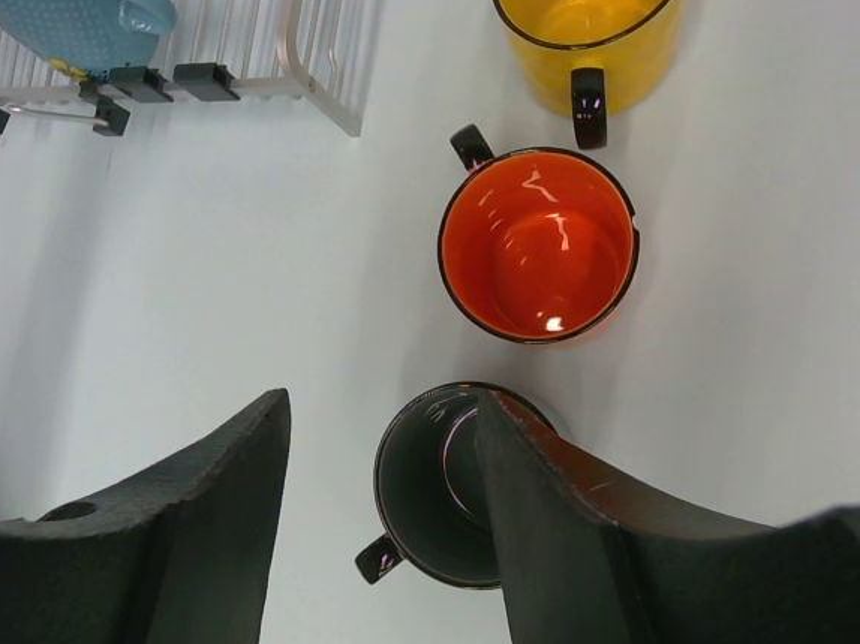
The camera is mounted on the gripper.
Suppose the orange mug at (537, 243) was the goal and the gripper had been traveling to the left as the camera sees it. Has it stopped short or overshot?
overshot
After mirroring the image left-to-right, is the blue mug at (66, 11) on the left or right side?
right
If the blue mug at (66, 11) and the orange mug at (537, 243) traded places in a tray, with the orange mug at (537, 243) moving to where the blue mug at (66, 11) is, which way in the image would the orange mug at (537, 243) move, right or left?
left
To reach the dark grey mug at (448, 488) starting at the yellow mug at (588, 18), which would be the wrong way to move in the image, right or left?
right
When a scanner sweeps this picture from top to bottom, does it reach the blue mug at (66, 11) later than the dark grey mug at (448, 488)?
no
